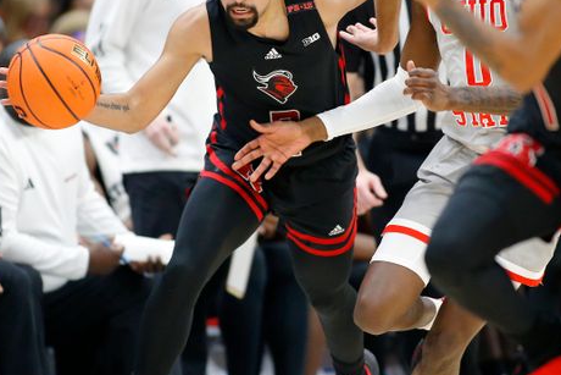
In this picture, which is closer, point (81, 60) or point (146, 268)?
point (81, 60)

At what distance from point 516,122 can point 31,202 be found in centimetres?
538

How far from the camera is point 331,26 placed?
39.6ft

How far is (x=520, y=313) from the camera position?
9245 mm

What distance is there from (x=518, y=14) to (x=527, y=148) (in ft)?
2.01

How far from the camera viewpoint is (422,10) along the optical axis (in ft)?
39.2

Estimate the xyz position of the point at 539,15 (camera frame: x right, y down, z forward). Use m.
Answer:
(0.73, -0.48, 8.51)

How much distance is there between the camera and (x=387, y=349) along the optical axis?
62.1 feet

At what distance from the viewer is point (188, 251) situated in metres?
11.3

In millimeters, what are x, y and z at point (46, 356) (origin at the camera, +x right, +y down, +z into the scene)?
(-1105, 796, 14354)

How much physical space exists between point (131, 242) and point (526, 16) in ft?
19.8

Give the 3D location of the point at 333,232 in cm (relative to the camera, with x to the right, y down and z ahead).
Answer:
(21, 18, 1213)

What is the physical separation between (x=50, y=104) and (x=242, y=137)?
0.92 metres

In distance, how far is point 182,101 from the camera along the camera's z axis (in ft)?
50.1

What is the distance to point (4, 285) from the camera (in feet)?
45.2

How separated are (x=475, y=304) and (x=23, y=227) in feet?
19.0

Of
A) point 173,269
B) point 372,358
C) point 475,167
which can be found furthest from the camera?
point 372,358

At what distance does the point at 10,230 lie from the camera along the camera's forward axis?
46.9 ft

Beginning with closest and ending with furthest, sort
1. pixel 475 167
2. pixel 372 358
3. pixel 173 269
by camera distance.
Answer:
pixel 475 167 < pixel 173 269 < pixel 372 358

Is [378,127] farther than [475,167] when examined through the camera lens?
Yes

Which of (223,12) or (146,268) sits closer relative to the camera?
(223,12)

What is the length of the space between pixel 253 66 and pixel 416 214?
86 centimetres

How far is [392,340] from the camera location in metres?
19.3
